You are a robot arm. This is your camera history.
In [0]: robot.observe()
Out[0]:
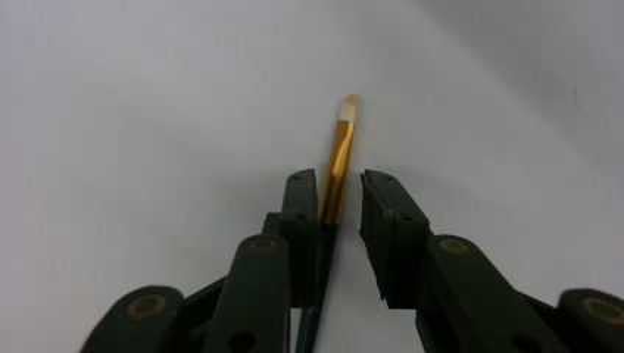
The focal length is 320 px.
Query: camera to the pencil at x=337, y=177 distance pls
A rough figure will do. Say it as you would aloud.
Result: eleven centimetres
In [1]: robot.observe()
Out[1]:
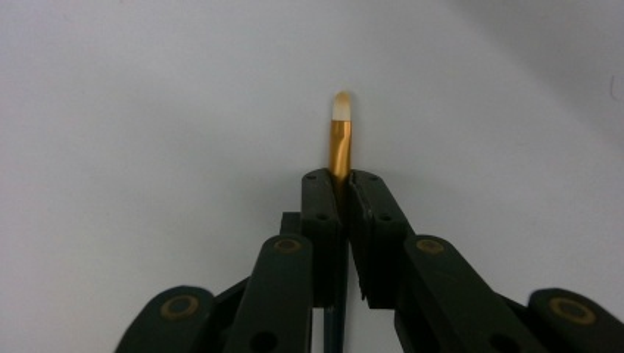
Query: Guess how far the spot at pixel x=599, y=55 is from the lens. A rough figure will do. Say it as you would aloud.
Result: ten centimetres
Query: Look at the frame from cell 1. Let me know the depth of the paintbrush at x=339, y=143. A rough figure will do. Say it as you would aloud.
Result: ten centimetres
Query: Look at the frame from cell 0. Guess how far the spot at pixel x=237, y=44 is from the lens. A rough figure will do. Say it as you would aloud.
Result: ten centimetres
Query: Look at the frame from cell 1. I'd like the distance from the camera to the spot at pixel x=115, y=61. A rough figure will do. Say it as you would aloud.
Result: ten centimetres
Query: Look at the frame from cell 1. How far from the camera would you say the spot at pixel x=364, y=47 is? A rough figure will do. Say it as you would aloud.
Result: ten centimetres
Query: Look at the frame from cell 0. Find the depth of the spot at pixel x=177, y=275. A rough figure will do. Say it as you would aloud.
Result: twelve centimetres
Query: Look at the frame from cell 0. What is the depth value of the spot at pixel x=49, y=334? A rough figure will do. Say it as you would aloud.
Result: twelve centimetres
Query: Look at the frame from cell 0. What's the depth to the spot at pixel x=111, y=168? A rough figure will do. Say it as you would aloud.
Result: eleven centimetres
